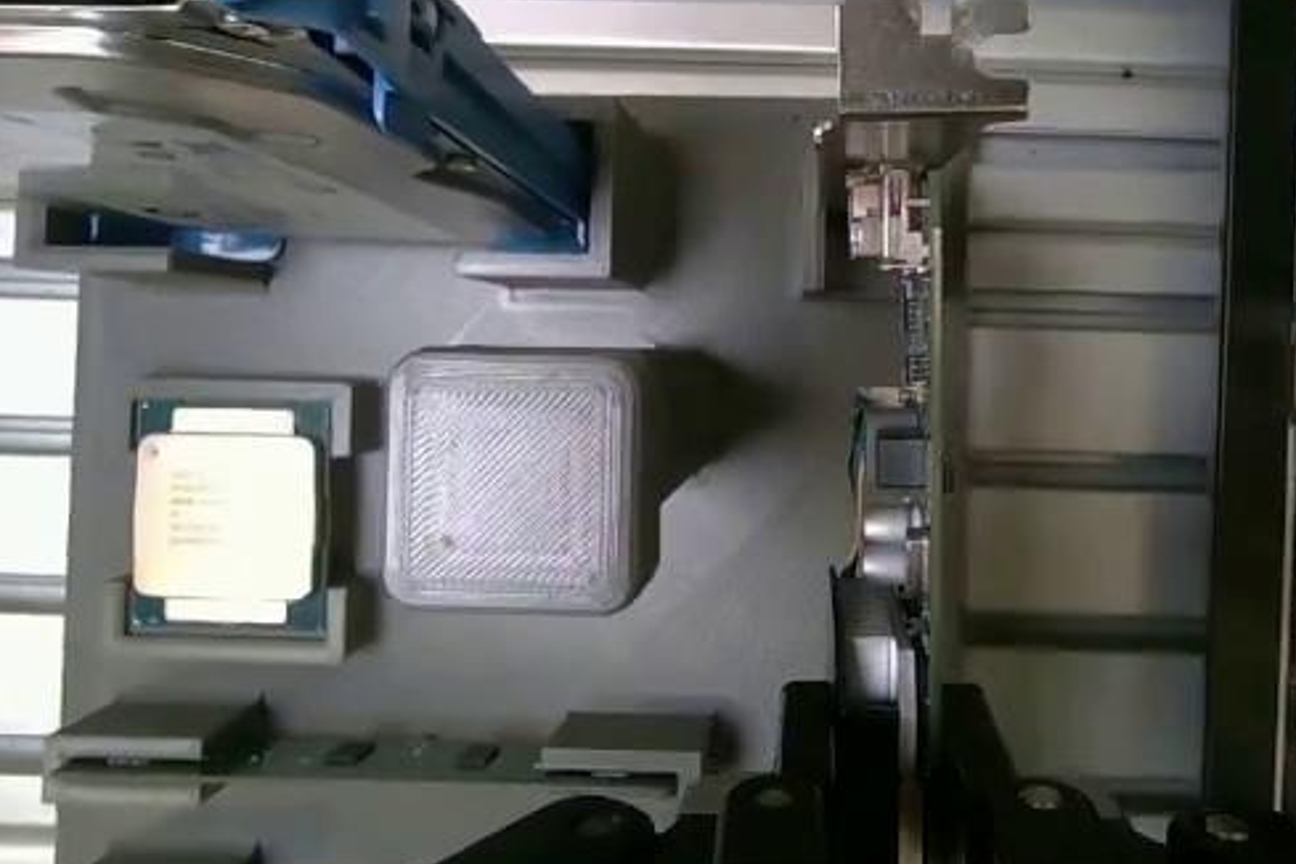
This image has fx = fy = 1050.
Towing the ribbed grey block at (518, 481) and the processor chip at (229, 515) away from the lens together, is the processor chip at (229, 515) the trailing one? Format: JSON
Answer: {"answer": "no"}
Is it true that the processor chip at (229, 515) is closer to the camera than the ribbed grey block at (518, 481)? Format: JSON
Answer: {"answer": "no"}
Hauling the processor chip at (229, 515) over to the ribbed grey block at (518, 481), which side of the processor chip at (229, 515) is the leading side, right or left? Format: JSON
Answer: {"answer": "right"}
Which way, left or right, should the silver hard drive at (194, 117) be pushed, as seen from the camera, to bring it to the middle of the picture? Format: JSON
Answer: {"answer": "right"}
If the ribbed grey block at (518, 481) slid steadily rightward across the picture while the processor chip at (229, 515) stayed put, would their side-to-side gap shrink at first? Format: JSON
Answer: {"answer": "no"}
